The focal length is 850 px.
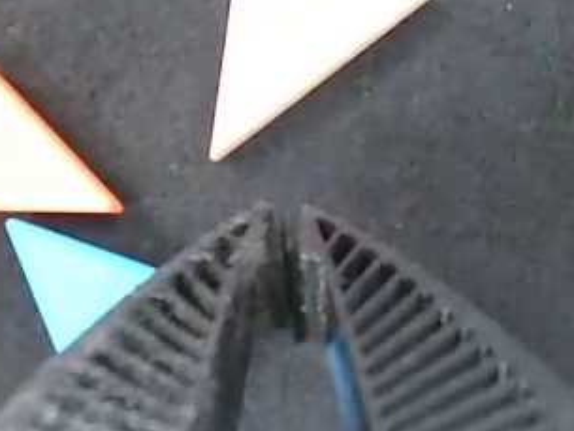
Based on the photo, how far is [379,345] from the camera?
0.104m

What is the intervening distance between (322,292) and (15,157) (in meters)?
0.062

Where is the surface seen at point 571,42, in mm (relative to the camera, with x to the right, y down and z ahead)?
(51, -31, 149)

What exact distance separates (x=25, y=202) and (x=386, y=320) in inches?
2.84

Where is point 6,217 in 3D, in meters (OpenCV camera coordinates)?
(-0.049, 0.000, 0.156)

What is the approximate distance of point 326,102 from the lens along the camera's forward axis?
6.00 inches

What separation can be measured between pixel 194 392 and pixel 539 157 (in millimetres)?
81

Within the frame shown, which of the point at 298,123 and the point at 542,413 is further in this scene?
the point at 298,123

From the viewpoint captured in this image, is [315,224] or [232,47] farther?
[232,47]

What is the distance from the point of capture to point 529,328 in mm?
150

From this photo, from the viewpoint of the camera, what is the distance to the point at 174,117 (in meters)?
0.155

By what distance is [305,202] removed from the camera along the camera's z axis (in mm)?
153

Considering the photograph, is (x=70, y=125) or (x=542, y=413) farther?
(x=70, y=125)

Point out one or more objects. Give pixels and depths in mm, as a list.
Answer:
- blue triangle [79, 277]: 148 mm
- pale wood triangle [300, 44]: 147 mm

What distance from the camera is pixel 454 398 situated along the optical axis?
9.4 centimetres

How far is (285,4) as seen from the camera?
0.147 metres

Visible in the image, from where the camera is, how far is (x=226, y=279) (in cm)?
11.6

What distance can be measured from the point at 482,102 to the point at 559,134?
0.015 meters
